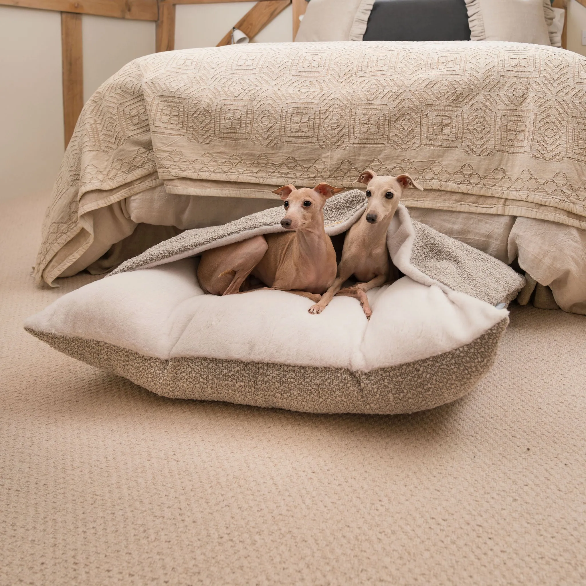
Operator: The length of the pillow at (285,334) is what?
[1] 2 ft [2] 3 ft
Robot: [2] 3 ft
Operator: Which is farther from the spot the photo was taken from, the wooden slat at (71,71) or the tan dog at (279,251)?
[1] the tan dog [2] the wooden slat
Robot: [2] the wooden slat
